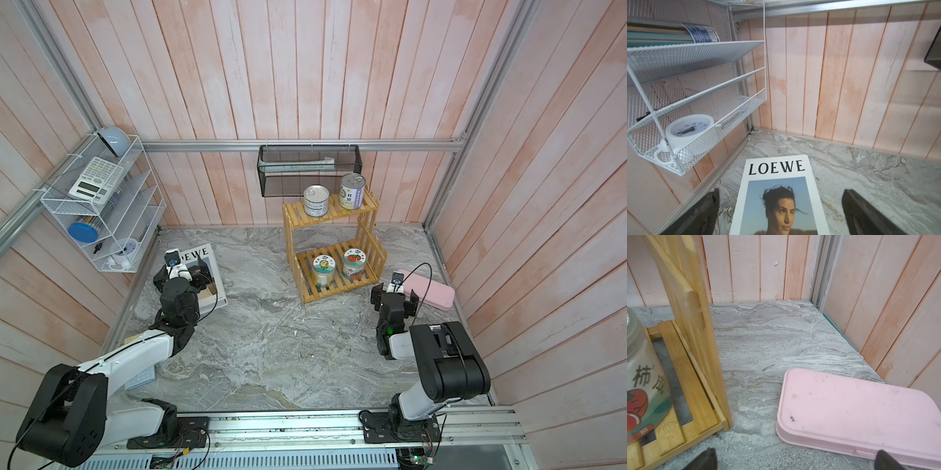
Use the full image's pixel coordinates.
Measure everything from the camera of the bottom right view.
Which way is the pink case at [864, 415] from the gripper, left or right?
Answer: Looks like right.
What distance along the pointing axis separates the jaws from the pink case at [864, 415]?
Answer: 9.1 cm forward.
